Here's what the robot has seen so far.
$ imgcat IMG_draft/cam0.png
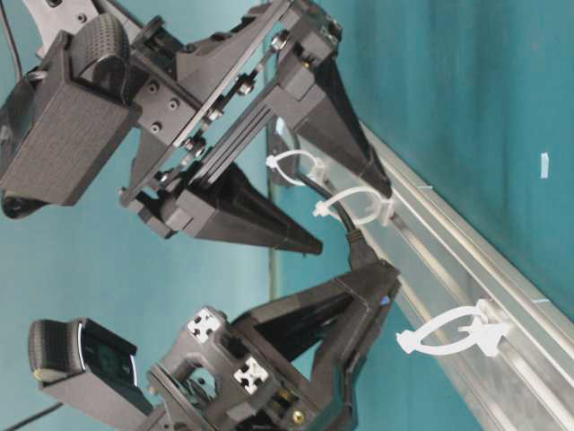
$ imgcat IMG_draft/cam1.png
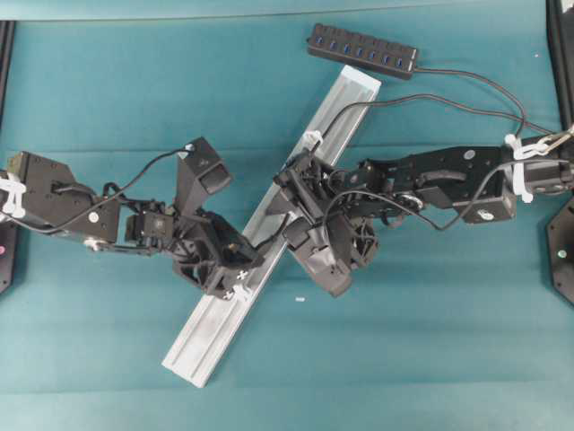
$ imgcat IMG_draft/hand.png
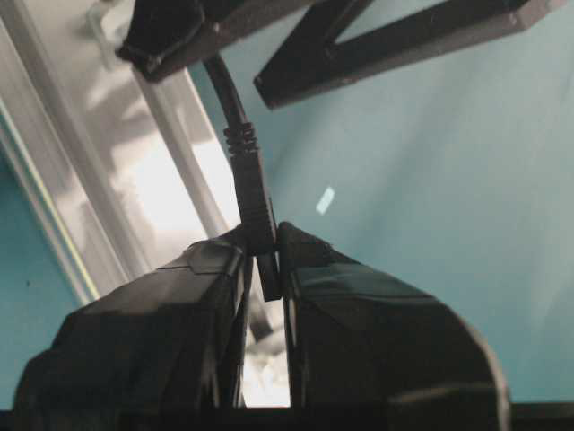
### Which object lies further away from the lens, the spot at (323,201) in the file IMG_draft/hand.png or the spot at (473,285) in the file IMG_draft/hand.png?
The more distant is the spot at (473,285) in the file IMG_draft/hand.png.

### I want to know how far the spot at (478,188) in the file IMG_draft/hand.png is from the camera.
Its depth is about 30.1 cm.

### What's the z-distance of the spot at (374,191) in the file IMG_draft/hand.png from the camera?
Looks like 26.3 cm.

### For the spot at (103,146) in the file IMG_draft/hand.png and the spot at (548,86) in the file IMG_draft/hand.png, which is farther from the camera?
The spot at (548,86) in the file IMG_draft/hand.png is further away.

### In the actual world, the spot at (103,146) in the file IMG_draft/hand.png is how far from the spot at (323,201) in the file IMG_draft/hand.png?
Straight line: 10.6 cm.

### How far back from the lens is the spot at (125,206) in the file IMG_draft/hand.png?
About 17.3 cm from the camera.

